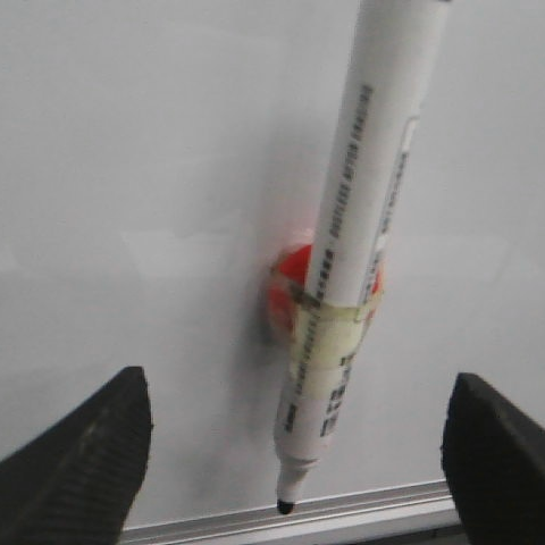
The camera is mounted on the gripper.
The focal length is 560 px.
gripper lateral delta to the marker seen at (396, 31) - Right by 1.6 centimetres.
